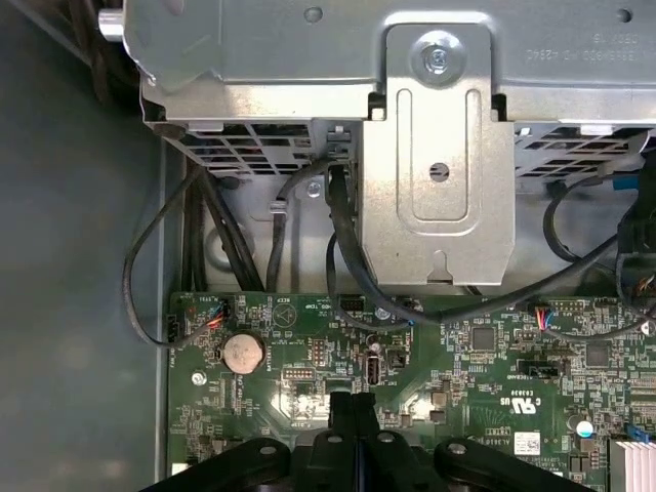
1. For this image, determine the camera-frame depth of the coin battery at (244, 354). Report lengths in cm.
20.3 cm
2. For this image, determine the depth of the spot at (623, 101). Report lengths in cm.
13.1 cm
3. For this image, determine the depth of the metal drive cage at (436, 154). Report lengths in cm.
12.9 cm
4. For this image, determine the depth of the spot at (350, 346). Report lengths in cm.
20.9 cm
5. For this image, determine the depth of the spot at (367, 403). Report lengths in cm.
13.7 cm
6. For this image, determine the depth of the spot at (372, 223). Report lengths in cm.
12.8 cm
